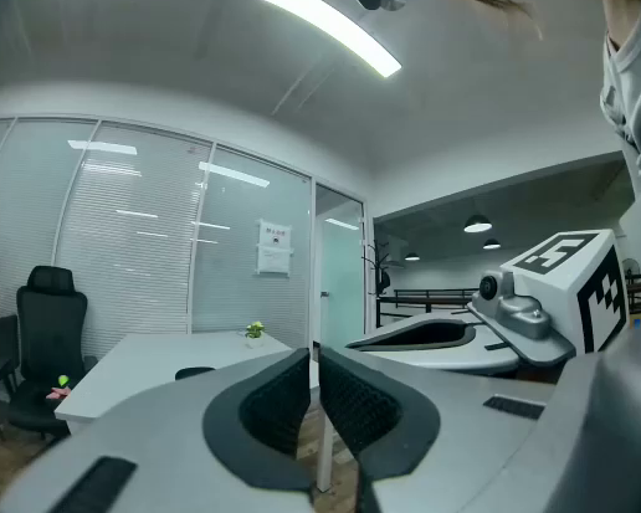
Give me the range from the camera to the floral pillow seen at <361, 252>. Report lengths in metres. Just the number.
Not in view.
